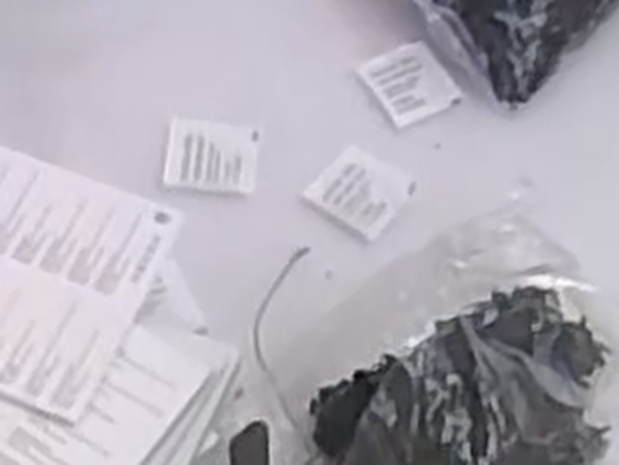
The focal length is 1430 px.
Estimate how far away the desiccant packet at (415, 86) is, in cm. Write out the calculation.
Endpoints: (386, 51), (433, 116)
True size ≈ 3.9 cm
Size in the image = √((433 - 386)² + (116 - 51)²) = 80 px
Depth = focal length × true size / size in the image = 1430 × 3.9 / 80 = 69.7 cm
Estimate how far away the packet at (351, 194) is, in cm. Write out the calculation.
Endpoints: (325, 167), (397, 215)
True size ≈ 4.0 cm
Size in the image = √((397 - 325)² + (215 - 167)²) = 87 px
Depth = focal length × true size / size in the image = 1430 × 4.0 / 87 = 65.7 cm
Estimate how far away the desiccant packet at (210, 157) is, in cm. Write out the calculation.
Endpoints: (164, 153), (258, 163)
True size ≈ 4.4 cm
Size in the image = √((258 - 164)² + (163 - 153)²) = 95 px
Depth = focal length × true size / size in the image = 1430 × 4.4 / 95 = 66.2 cm
